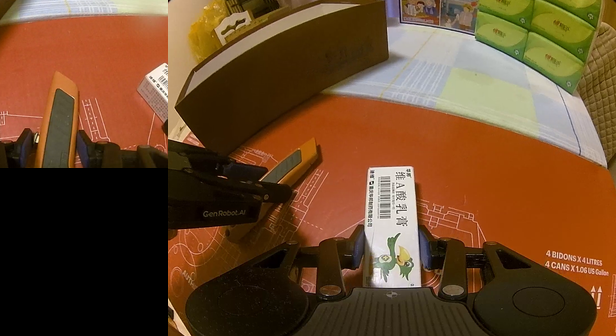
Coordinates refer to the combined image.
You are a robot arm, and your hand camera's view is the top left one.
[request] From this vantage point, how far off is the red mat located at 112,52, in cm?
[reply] It's roughly 23 cm from the lens.
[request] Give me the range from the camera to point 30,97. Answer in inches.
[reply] It's 7 in away.
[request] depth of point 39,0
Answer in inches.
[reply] Approximately 11 in.
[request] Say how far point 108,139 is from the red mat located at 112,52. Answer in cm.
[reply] Somewhere around 11 cm.
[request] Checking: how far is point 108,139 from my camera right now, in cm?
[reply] I'd estimate 17 cm.
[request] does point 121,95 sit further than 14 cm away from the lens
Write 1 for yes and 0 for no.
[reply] 1
